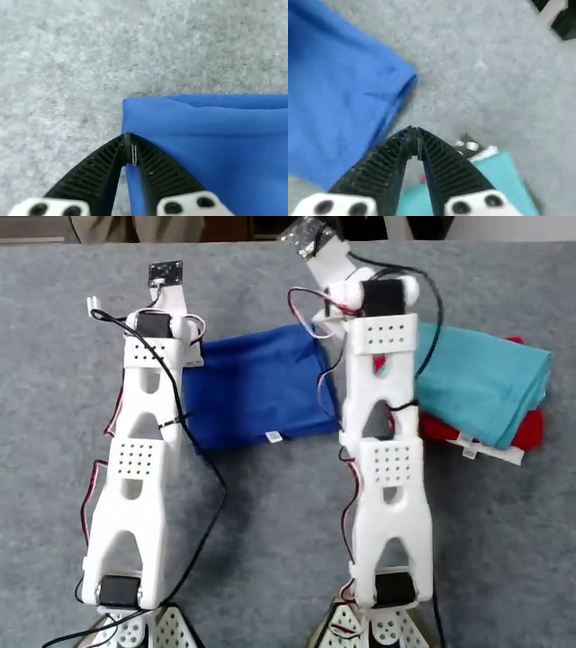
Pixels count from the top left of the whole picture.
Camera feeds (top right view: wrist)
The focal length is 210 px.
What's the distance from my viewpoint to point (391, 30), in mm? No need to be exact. 230
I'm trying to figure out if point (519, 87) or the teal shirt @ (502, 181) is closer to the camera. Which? teal shirt @ (502, 181)
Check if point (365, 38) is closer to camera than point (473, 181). No
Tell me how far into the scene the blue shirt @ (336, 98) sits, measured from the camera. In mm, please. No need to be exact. 218
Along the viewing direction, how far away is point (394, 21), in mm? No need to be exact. 230
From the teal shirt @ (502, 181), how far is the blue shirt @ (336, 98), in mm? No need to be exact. 197
